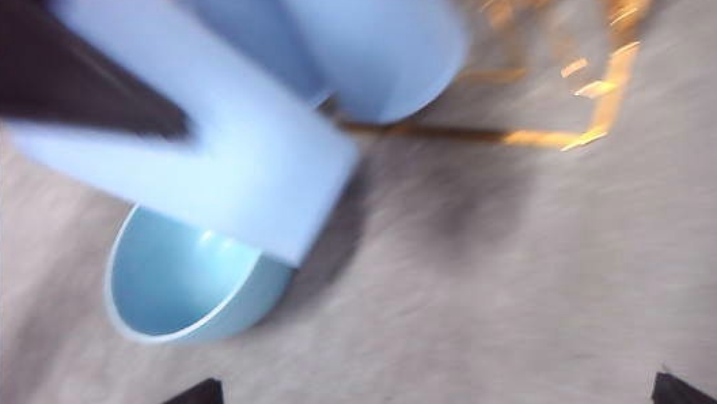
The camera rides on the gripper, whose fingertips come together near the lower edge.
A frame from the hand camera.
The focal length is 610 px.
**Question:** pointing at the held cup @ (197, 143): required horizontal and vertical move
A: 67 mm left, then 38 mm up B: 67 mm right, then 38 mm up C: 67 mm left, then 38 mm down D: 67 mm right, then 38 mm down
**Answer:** A

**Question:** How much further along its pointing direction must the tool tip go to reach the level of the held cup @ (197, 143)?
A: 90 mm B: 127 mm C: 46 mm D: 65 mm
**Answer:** D

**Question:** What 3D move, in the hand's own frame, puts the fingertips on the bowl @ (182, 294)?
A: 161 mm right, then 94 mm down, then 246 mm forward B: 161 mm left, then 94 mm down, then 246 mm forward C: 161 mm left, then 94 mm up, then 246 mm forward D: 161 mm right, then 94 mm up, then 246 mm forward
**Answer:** B

